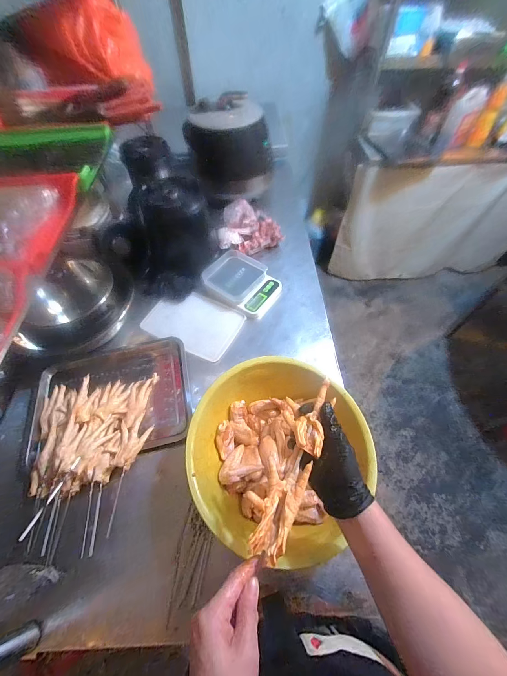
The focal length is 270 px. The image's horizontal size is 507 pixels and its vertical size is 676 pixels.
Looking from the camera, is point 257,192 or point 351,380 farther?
point 351,380

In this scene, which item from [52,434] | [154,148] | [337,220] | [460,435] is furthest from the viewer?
[337,220]

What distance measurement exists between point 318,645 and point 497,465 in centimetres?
149.0

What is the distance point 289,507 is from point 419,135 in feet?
5.792

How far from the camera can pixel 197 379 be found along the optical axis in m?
0.652

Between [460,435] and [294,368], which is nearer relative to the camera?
[294,368]

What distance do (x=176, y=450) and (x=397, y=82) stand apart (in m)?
1.777

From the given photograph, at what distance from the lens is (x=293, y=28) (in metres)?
1.295

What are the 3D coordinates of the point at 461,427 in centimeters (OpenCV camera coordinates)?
(104.2, 44.8, 137.7)

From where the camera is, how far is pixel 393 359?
5.153ft

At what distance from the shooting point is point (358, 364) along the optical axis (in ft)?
5.003

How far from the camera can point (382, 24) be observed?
1159 mm

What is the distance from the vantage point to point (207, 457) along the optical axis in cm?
50.2

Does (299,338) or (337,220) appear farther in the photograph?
(337,220)

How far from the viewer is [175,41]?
1295 mm

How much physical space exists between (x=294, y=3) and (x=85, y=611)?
85.07 inches

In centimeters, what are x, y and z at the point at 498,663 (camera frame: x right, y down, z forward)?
(23.4, 31.1, 26.2)

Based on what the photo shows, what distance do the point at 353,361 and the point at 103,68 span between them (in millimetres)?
1494

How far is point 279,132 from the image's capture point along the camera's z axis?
153.1 cm

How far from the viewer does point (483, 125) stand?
126.3 cm

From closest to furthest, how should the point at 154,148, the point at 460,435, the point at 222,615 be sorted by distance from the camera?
the point at 222,615
the point at 154,148
the point at 460,435

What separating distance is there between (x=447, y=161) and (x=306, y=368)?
5.024 ft

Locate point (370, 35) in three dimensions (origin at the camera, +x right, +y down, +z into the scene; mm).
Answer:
(523, -1350, 1226)
